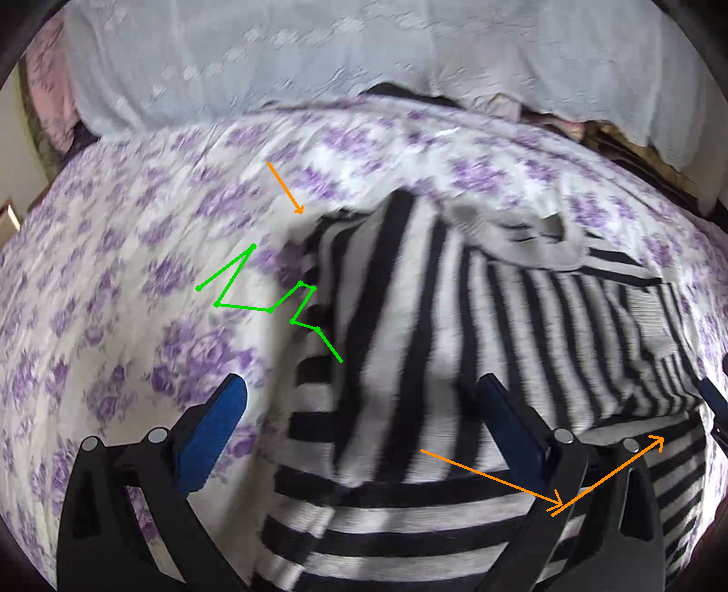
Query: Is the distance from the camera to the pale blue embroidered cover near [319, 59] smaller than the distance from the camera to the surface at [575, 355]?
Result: No.
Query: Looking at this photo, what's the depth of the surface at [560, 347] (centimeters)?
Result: 14.3 cm.
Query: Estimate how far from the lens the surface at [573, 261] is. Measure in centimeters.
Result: 20.4 cm.
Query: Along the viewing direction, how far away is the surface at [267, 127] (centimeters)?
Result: 32.4 cm.
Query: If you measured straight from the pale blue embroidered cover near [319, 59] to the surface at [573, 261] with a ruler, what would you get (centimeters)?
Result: 51.0 cm.
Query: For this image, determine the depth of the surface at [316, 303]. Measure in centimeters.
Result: 16.4 cm.
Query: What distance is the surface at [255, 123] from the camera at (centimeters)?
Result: 34.2 cm.
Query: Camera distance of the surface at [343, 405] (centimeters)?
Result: 12.2 cm.
